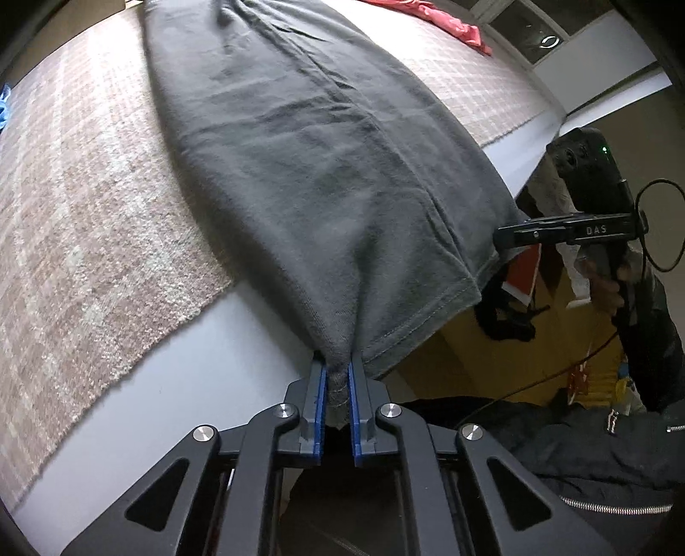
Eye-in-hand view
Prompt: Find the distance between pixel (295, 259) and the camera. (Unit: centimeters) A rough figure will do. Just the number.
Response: 12

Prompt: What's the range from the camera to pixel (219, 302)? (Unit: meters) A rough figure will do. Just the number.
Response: 0.13

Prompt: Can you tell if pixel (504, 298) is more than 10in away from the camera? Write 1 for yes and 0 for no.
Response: 1

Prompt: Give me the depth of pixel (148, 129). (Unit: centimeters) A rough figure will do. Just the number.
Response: 12

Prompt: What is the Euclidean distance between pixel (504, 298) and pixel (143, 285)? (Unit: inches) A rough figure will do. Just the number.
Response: 35

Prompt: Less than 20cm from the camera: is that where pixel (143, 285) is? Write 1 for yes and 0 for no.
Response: 1

